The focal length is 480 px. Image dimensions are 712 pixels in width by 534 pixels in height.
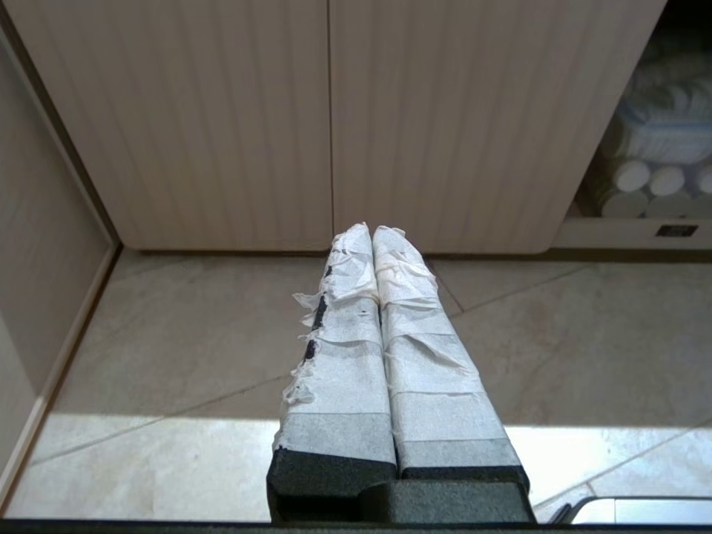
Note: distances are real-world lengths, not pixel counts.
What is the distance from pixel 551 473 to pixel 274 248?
604mm

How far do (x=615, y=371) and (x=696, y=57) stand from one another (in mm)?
626

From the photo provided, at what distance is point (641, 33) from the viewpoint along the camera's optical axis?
63.7 centimetres

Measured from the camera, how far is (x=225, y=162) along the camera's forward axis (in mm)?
787

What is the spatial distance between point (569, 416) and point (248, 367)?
0.532 metres

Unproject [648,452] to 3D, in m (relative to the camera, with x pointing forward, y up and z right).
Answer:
(0.754, -0.281, 0.443)

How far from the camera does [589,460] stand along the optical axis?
74.3 cm

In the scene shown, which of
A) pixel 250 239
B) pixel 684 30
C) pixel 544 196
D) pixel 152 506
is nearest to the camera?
pixel 152 506

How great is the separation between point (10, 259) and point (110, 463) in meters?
0.340

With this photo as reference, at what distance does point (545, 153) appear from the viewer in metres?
0.777

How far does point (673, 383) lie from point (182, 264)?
0.924m

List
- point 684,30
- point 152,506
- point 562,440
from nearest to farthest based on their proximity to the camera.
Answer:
point 152,506
point 562,440
point 684,30

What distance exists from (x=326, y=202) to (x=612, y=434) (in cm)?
59.1

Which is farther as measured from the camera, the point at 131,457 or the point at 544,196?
the point at 544,196

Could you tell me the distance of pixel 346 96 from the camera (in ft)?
2.291

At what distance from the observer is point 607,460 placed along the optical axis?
74.4 centimetres

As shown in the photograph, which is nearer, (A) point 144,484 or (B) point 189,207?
(A) point 144,484

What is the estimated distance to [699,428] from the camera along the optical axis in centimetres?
78.2

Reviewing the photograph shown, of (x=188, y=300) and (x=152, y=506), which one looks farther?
(x=188, y=300)

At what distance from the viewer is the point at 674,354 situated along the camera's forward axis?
87.0cm

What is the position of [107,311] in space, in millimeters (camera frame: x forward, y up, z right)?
(906, -86, -476)

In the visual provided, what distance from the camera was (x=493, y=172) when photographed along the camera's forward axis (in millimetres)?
805

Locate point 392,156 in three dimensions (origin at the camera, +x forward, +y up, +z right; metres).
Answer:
(0.779, 0.175, 0.058)
